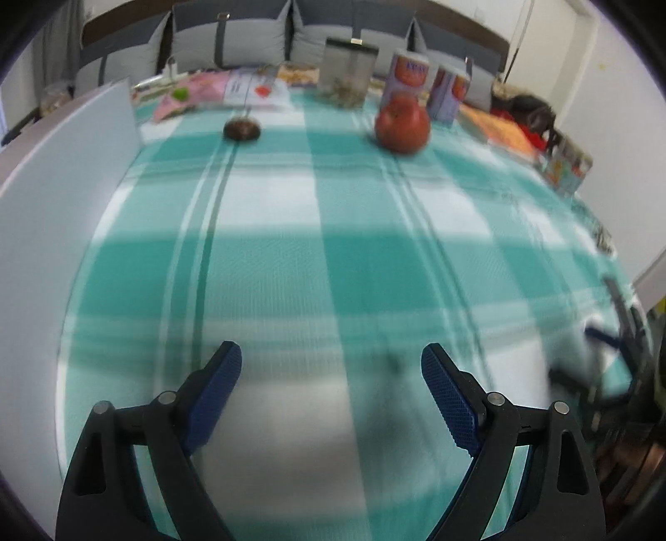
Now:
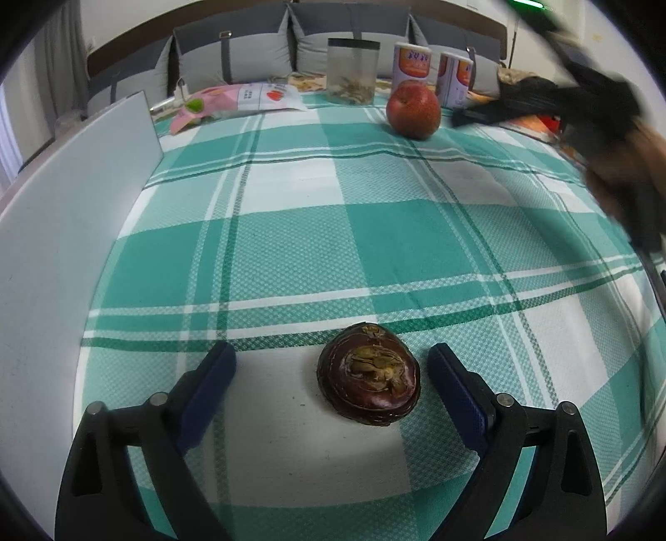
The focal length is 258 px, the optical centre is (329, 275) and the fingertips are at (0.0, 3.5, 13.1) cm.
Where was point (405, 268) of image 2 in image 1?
[373, 298]
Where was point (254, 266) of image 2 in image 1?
[228, 283]
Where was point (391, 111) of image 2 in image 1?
[379, 125]
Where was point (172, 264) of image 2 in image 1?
[148, 274]
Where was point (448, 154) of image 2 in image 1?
[430, 172]
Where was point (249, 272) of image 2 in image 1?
[222, 290]
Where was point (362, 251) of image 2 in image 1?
[333, 276]
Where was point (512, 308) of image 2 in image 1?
[471, 344]
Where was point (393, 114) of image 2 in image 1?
[382, 129]
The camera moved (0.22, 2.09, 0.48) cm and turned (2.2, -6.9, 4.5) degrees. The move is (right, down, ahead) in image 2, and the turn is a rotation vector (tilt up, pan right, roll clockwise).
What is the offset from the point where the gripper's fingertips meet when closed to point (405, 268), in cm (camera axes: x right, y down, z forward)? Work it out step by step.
Match in image 1: (373, 298)
Lens distortion: small
With the camera's turn undone = (373, 298) rotated by (-2.2, 6.9, -4.5) degrees = (408, 304)
Disparity in y = 304 − 268 = 36 px
Pixels from centre = 304 − 275 = 29 px
Depth = (focal length × move down − pixels from centre × move ahead) / disparity = (258 × 2.09 − 29 × 0.48) / 36 = (539.22 − 13.92) / 36 = 525.3 / 36 = 14.6 cm
Right of the camera ≈ 4.5 cm
Down from the camera ≈ -0.4 cm
Offset = (right, down, depth) − fingertips = (4.5, -0.4, 14.6) − (0.0, 3.5, 13.1) = (4.5, -3.9, 1.5) cm
Would the fingertips close on that exact spot? no
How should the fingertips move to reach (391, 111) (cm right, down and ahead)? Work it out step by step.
Match in image 1: (379, 125)
Lens distortion: too large to triangulate
Depth by eye ≈ 24.6 cm
Right of the camera ≈ 7.1 cm
Down from the camera ≈ -18.8 cm
Offset = (right, down, depth) − fingertips = (7.1, -18.8, 24.6) − (0.0, 3.5, 13.1) = (7.1, -22.3, 11.5) cm
Would the fingertips close on that exact spot? no
